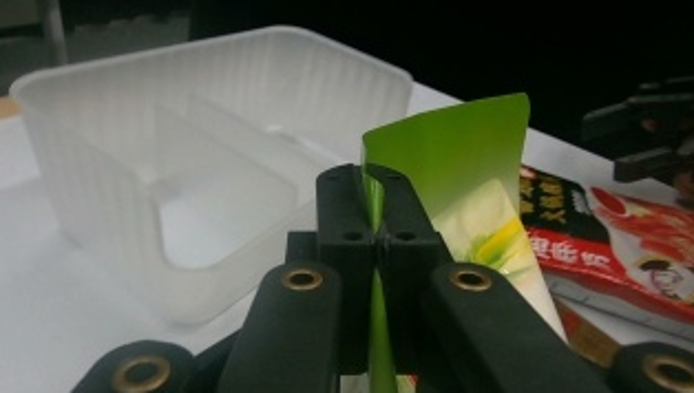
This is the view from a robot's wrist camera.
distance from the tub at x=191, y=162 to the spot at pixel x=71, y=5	218.1 centimeters
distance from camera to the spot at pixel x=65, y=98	26.0 centimeters
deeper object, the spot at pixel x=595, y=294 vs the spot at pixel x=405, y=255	the spot at pixel x=595, y=294
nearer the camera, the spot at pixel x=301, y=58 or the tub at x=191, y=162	the tub at x=191, y=162
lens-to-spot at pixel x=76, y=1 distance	204.0 centimeters
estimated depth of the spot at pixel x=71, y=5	203.5 centimeters
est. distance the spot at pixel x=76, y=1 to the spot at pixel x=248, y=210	222.8 centimeters
